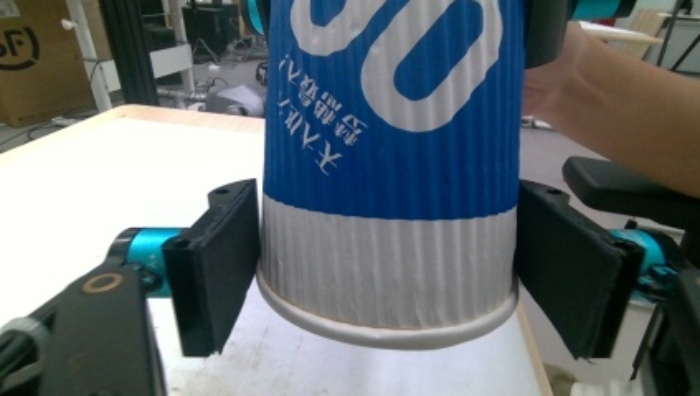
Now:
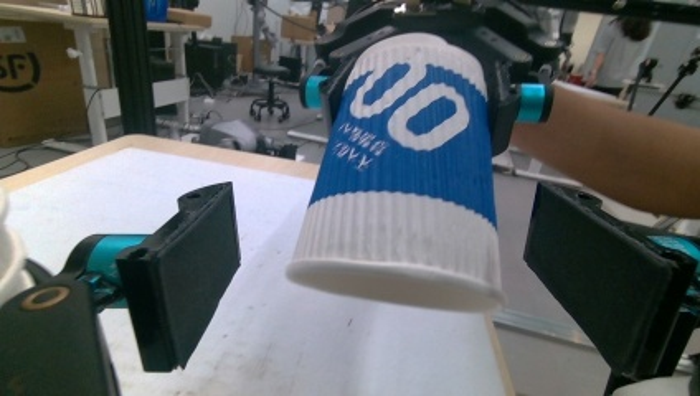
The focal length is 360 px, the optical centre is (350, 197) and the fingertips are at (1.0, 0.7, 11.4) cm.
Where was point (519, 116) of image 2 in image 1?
[576, 14]
